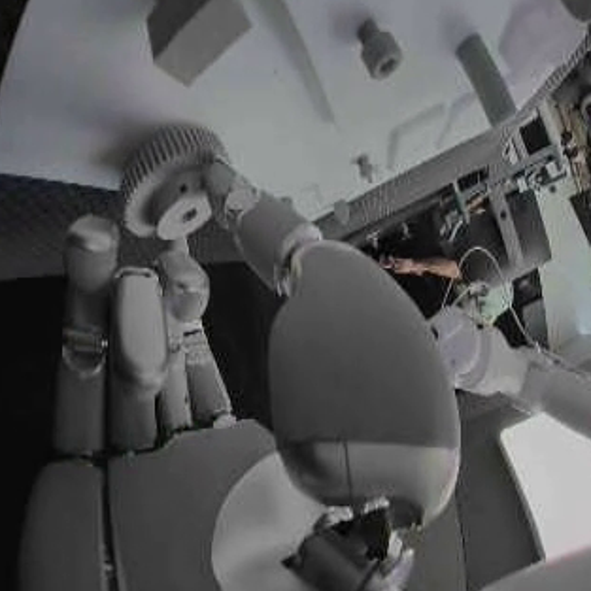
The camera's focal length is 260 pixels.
- Depth-wise, which is further back, the spot at (93,140) or the small gear at (167,182)?
- the small gear at (167,182)
- Need to know the nearer one: the peg at (378,50) or the block at (195,10).
- the block
- I'm wondering how far the block at (195,10) is from the small gear at (167,182). [m] No need to be exact.
- approximately 0.08 metres
